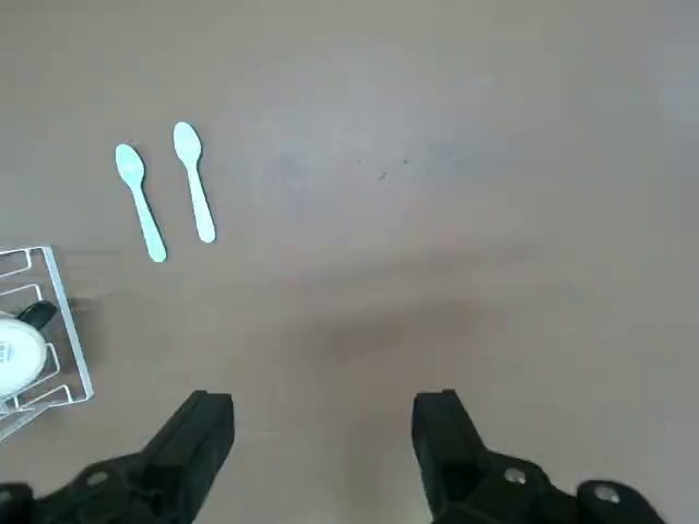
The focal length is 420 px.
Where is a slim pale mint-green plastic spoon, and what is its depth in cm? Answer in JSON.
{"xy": [129, 164], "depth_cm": 55.1}
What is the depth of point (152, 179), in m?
0.561
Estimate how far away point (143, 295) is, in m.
0.588
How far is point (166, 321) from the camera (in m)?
0.594
